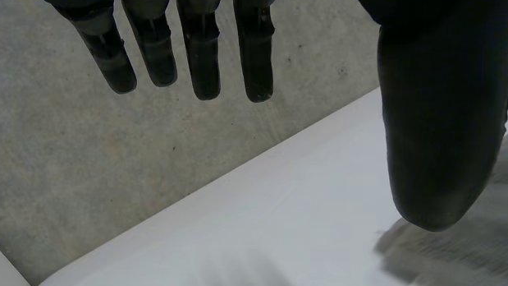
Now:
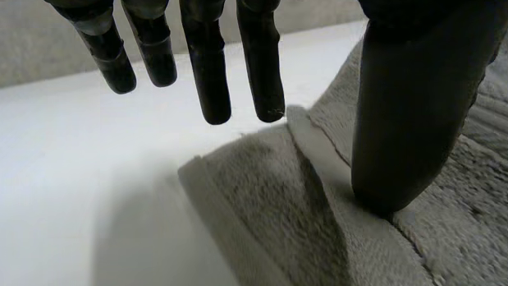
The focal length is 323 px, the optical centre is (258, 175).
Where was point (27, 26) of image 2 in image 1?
[141, 173]
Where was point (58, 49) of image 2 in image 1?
[166, 183]
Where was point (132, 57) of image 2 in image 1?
[222, 170]
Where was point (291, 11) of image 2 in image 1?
[341, 87]
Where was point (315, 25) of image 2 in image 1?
[365, 91]
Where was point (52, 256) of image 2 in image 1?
out of view
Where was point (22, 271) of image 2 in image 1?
out of view
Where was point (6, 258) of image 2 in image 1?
out of view
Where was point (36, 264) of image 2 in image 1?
out of view
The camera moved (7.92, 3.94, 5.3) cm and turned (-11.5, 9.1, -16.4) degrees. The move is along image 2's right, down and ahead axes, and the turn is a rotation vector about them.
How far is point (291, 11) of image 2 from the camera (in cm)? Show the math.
In image 1: (341, 87)
Lens distortion: small
With the camera's turn undone = (341, 87) rotated by (11.5, -9.1, 16.4) degrees = (324, 39)
Shift in x = 324 − 291 = 33 px
Pixels from centre = 324 − 258 = 66 px
Depth = (focal length × move right − pixels from centre × move ahead) ÷ shift = (323 × 7.92 − 66 × 5.3) ÷ 33 = (2558.16 − 349.8) ÷ 33 = 2208.36 ÷ 33 = 66.9 cm
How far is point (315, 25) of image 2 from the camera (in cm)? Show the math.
In image 1: (365, 91)
Lens distortion: small
With the camera's turn undone = (365, 91) rotated by (11.5, -9.1, 16.4) degrees = (345, 52)
Shift in x = 345 − 315 = 30 px
Pixels from centre = 345 − 258 = 87 px
Depth = (focal length × move right − pixels from centre × move ahead) ÷ shift = (323 × 7.92 − 87 × 5.3) ÷ 30 = (2558.16 − 461.1) ÷ 30 = 2097.06 ÷ 30 = 69.9 cm
